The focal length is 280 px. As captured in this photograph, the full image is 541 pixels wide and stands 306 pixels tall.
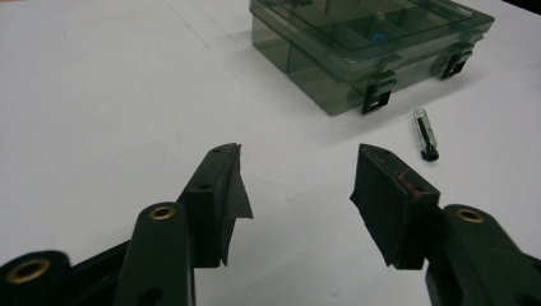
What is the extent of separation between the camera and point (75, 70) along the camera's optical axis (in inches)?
8.71

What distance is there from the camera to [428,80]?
0.276 meters

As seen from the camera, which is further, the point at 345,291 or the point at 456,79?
the point at 456,79

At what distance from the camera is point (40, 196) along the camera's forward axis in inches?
5.77

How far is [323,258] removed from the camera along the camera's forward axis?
5.62 inches

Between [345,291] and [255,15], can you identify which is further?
[255,15]

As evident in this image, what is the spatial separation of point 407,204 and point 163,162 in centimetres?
14.3

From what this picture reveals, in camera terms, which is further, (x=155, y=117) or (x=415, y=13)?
(x=415, y=13)

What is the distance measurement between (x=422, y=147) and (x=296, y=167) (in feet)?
0.324

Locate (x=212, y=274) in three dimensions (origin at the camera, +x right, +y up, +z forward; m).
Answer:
(-0.028, -0.058, 0.131)

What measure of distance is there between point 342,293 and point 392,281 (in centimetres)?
2.8

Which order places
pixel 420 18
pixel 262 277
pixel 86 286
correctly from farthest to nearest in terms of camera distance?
pixel 420 18
pixel 262 277
pixel 86 286

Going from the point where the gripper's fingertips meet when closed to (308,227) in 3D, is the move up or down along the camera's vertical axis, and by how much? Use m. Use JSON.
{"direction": "down", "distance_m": 0.034}

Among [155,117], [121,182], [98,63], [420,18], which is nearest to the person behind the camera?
[121,182]

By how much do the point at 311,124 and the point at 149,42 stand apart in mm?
176

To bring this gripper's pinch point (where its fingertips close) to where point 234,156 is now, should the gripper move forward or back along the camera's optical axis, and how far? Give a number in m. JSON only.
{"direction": "back", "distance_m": 0.018}

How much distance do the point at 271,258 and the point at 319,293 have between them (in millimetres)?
28

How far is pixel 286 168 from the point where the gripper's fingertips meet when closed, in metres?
0.066

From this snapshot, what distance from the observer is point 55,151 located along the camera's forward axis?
0.167 meters

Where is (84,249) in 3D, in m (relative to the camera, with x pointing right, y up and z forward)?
(-0.089, -0.046, 0.132)

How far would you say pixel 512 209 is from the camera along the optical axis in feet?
0.587

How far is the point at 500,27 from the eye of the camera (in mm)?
407

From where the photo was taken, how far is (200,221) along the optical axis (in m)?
0.073

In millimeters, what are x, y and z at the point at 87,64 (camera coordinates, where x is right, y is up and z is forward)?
(-153, 74, 229)

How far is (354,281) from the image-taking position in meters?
0.137

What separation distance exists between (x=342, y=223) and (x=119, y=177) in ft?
0.432

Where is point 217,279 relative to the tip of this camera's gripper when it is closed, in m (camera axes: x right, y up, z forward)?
(-0.035, -0.052, 0.016)
